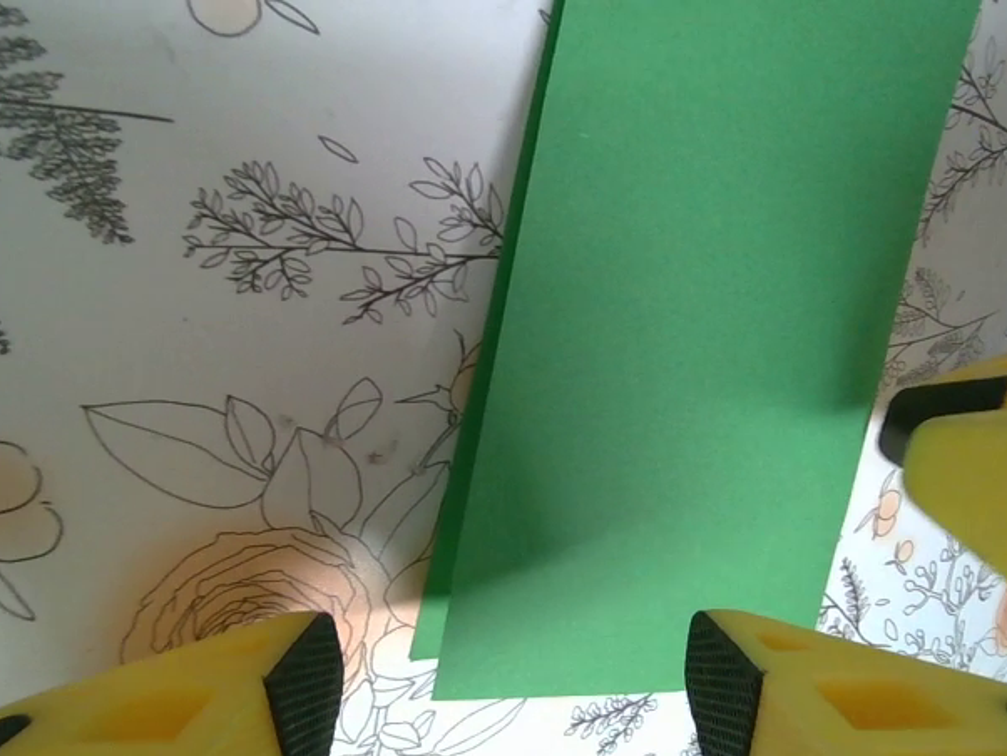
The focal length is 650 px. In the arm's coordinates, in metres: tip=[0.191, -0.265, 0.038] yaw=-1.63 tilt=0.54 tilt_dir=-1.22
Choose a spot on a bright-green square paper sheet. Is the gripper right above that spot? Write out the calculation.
Bright-green square paper sheet: pixel (736, 149)
Going straight down, the gripper lands at: (452, 574)
Gap right in the image ≈ 0.058 m
Gap up in the image ≈ 0.072 m
Image right, in the arm's axes = (cos(yaw), sin(yaw)) = (cos(-1.63), sin(-1.63)) = (-0.059, -0.998)
Image up, in the arm's axes = (-sin(yaw), cos(yaw)) = (0.998, -0.059)
Move = gap right × image right + gap up × image up = 0.058 × (-0.059, -0.998) + 0.072 × (0.998, -0.059) = (0.068, -0.062) m
Goal = tip + move = (0.191, -0.265) + (0.068, -0.062) = (0.259, -0.327) m
Length of the move = √(0.068² + (-0.062)²) = 0.092 m
Lined up (within 0.02 m)? 0.092 ≥ 0.02, so no
